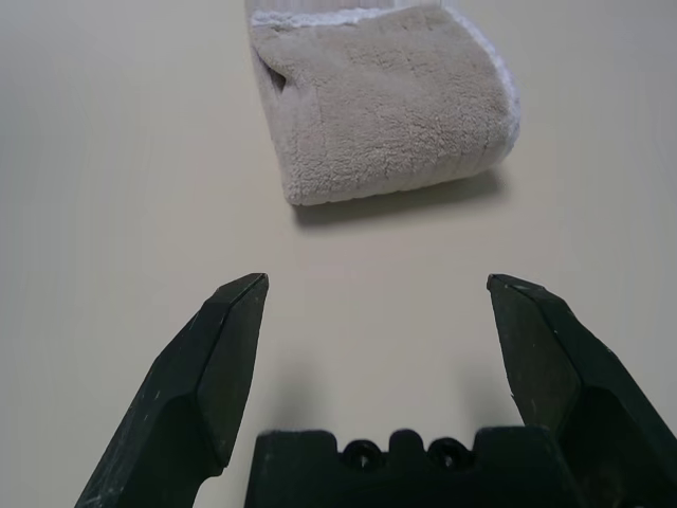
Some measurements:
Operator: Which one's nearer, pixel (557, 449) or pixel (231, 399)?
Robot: Pixel (557, 449), it seems.
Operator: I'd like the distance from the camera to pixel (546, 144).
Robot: About 23.9 cm from the camera.
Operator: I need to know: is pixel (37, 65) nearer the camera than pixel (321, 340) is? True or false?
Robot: false
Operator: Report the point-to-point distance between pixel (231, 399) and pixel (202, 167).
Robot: About 13.8 cm apart.
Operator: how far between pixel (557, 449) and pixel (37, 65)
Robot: About 27.4 cm.
